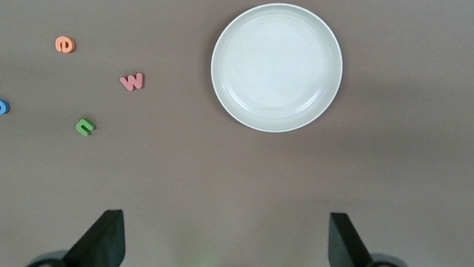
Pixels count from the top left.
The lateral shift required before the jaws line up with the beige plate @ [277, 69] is 5 cm to the right.
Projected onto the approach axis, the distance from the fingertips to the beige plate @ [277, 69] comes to 39 cm.
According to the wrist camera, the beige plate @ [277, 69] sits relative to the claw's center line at 5 cm up.
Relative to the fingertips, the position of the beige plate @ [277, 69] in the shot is higher.
